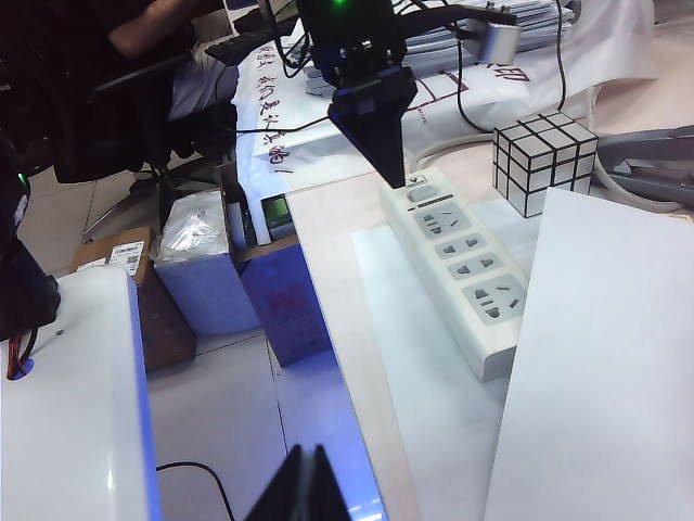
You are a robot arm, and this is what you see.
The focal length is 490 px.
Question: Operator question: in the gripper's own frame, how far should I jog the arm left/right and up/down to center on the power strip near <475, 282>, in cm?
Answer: 8.3 right / 9.6 down

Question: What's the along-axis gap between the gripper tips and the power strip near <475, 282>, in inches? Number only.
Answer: 7.9

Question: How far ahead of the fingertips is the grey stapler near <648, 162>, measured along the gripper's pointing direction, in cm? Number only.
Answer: 30.9

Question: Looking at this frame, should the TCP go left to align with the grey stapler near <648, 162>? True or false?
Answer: false

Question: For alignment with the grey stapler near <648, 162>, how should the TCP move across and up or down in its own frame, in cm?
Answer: 23.2 right / 5.5 down

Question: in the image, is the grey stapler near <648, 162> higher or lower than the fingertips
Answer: higher

